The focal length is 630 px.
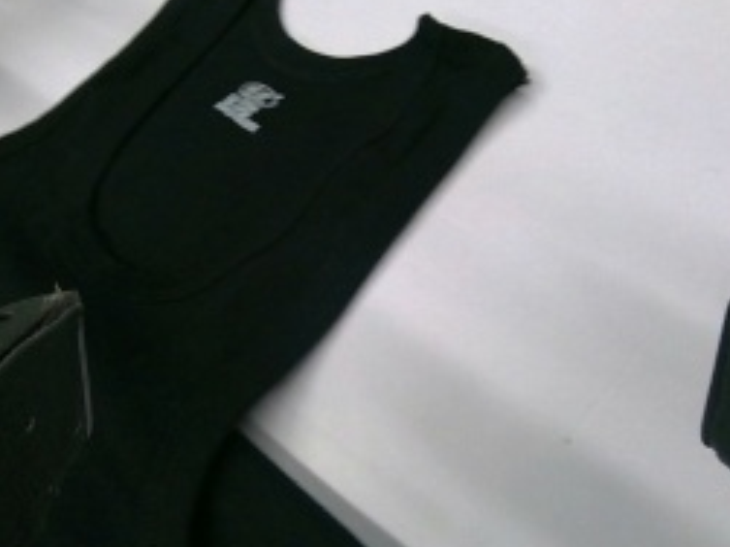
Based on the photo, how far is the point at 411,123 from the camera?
0.834 ft

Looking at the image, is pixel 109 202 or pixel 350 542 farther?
pixel 109 202

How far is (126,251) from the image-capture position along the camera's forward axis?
0.845ft

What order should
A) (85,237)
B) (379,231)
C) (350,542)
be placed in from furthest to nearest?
(85,237) → (379,231) → (350,542)

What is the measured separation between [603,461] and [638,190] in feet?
0.310

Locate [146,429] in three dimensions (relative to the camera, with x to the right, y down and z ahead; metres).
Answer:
(-0.074, 0.053, 0.213)

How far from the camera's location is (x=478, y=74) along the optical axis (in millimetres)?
258

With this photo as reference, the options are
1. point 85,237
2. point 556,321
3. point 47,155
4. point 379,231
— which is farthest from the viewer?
point 47,155

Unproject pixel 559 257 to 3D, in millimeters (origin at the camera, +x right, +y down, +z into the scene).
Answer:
(66, -6, 217)

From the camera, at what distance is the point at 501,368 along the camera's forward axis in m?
0.203

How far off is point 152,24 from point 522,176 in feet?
0.711

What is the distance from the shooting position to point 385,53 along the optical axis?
0.912 feet

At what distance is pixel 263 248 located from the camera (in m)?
0.242

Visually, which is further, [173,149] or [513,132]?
[173,149]

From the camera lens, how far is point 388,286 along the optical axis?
0.744 ft

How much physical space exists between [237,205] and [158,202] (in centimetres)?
3.8

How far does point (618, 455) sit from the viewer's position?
0.183 meters

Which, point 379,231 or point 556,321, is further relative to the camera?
point 379,231

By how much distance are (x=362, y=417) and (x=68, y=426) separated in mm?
132

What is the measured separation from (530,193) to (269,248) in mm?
99

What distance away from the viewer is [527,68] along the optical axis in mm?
261

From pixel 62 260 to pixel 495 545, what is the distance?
0.660ft

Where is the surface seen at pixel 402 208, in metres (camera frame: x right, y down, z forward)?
(0.014, -0.024, 0.236)
